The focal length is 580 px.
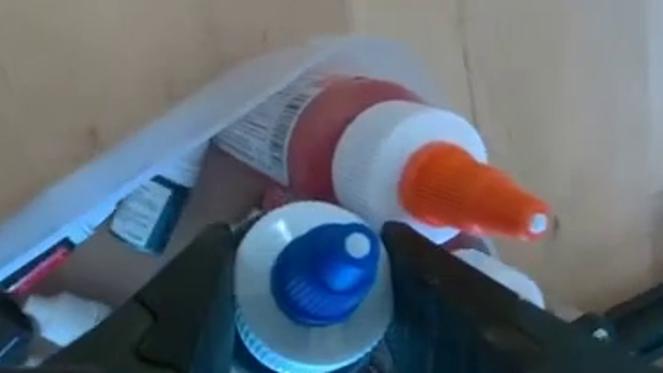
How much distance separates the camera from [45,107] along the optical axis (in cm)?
16.0

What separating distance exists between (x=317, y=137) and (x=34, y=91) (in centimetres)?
8.4

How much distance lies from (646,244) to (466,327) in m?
0.275

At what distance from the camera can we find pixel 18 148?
160 mm

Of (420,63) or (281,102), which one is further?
(420,63)

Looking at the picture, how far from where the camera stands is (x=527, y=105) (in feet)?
0.813

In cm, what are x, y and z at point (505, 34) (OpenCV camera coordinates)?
(6.6, -5.9, 23.2)

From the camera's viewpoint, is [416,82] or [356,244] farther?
[416,82]

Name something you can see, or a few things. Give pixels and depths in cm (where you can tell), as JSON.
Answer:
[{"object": "blue-capped food coloring bottle", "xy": [315, 283], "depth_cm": 8.8}, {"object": "orange-tipped bottle", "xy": [411, 169]}]

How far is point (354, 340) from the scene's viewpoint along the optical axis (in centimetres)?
9.5

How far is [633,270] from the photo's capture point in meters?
0.311

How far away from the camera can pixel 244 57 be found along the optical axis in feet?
0.605

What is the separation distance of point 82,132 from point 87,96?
0.011 m

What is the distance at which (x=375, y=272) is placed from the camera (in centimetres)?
9.3

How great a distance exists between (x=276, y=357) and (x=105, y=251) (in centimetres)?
10.4

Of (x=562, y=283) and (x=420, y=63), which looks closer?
(x=420, y=63)

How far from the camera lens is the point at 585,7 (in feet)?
0.809

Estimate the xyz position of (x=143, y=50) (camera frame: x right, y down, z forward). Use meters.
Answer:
(-0.058, -0.042, 0.169)
